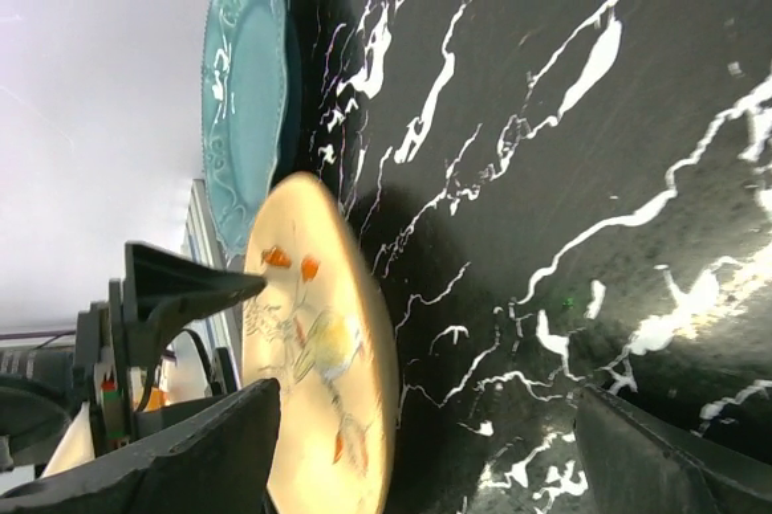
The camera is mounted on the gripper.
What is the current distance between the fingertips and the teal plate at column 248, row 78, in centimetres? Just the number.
31.5
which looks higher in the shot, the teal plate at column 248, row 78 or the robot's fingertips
the teal plate at column 248, row 78
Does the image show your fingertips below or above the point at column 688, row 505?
above
